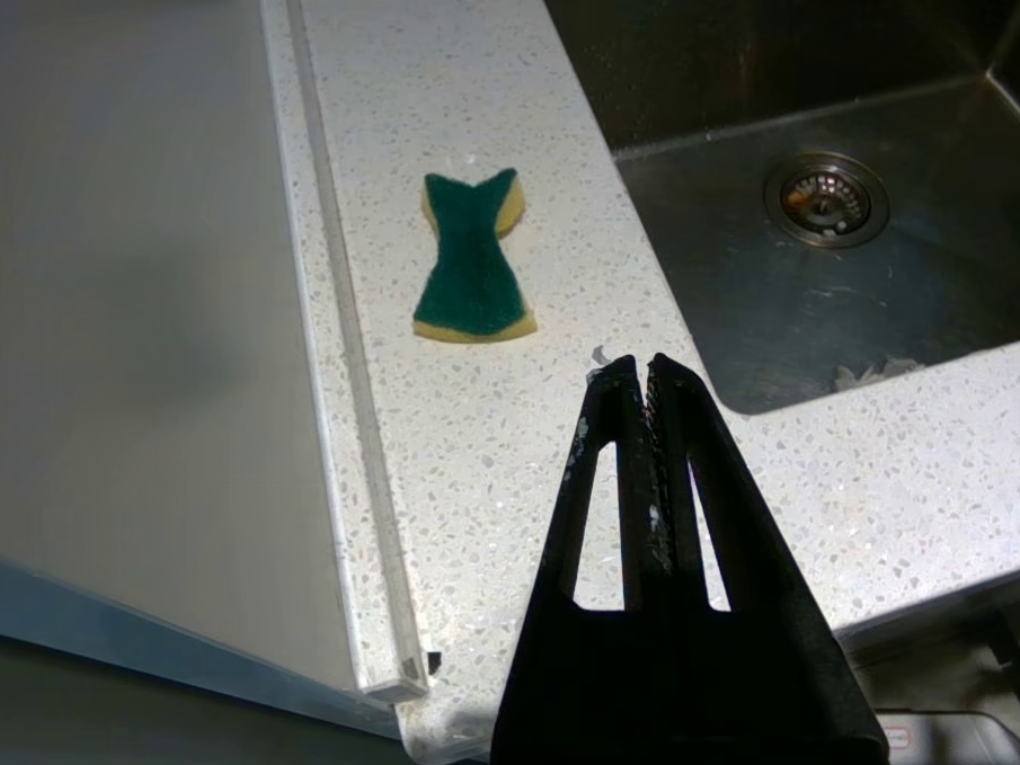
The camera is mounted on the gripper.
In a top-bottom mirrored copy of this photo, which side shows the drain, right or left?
right
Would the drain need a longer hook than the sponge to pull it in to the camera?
yes
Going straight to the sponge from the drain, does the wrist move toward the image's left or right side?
left
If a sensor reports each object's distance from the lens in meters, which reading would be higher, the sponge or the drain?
the drain
